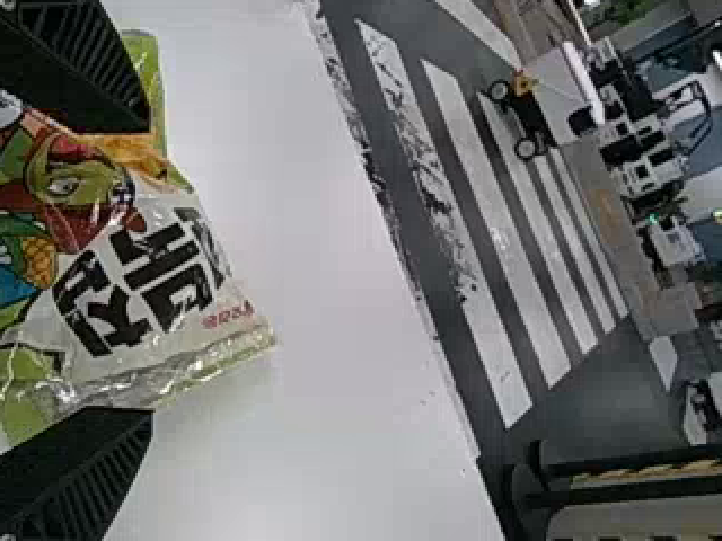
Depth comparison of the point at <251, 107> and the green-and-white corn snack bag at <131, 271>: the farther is the point at <251, 107>.
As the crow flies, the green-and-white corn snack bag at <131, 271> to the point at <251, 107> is 26 cm.
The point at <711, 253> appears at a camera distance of 1134 cm.
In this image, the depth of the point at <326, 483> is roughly 36 cm.
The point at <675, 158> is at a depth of 837 cm.
